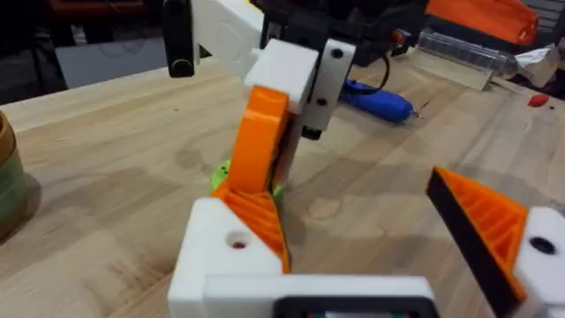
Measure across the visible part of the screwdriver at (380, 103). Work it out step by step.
Actual span ≈ 4.5 cm
Edges: (377, 115), (385, 91)
Span in the image = √((385 - 377)² + (115 - 91)²) = 25 px
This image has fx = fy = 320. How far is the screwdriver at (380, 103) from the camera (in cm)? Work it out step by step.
Depth = focal length · actual span / span in the image = 320 · 4.5 / 25 = 57.6 cm
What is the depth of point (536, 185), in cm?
48.8
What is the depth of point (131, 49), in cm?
145.5
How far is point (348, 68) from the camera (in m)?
0.21
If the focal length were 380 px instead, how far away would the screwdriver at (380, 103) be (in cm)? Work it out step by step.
Depth = focal length · actual span / span in the image = 380 · 4.5 / 25 = 68.4 cm
